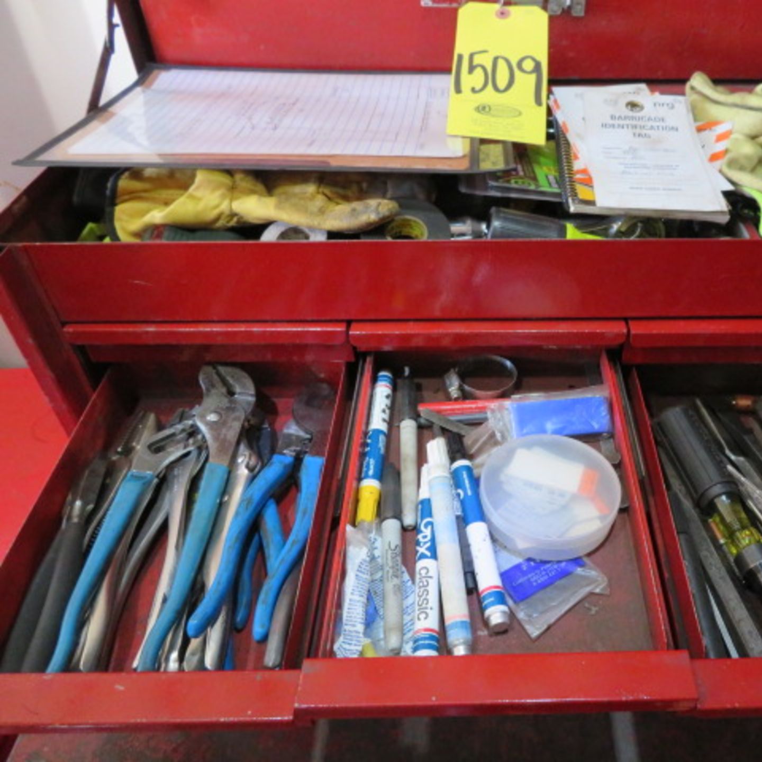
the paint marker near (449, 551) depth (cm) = 48.7
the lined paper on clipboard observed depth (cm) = 56.5
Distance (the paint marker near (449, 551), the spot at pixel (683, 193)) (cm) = 25.3
